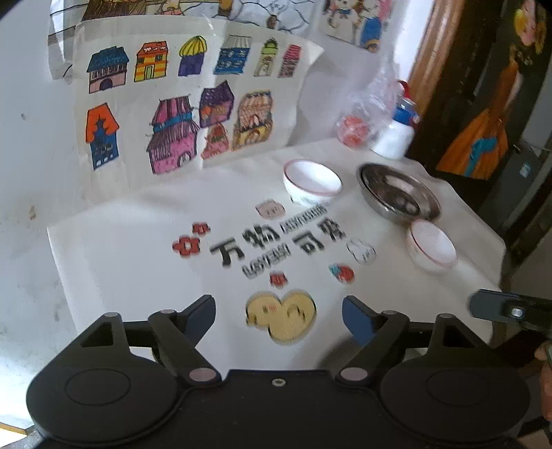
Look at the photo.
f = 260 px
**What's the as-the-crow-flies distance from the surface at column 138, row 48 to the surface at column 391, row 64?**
50 cm

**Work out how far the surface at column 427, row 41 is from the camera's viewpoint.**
43 cm

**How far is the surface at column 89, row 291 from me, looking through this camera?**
20 cm

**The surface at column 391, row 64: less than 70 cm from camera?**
yes

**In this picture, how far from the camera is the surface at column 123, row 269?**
23 cm

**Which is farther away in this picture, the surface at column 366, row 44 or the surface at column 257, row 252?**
the surface at column 366, row 44

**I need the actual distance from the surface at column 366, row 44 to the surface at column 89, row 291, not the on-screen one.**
66 cm

